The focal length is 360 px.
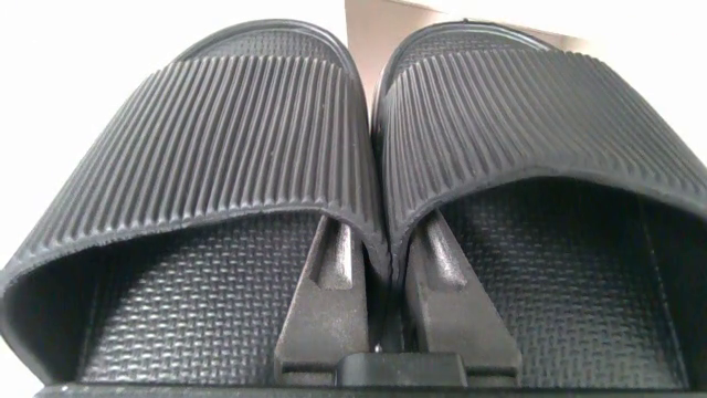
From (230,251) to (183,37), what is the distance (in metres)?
0.408

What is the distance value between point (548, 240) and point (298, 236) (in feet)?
0.241

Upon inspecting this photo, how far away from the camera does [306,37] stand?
13.6 cm

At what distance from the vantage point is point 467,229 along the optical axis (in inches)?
4.21

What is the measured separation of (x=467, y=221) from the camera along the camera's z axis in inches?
4.25

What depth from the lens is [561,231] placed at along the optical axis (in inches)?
4.23

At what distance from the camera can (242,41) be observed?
5.22 inches

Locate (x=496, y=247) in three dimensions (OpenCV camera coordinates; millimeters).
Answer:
(42, 14, 105)

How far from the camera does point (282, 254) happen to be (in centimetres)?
10.2

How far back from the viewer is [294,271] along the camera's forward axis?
99 mm

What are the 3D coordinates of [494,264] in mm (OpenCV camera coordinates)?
(40, 19, 102)

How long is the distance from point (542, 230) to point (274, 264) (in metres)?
0.080

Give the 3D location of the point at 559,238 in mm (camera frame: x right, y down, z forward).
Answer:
(61, 12, 106)

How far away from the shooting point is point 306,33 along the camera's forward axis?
0.452 ft

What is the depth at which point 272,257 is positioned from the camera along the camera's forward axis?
101 mm
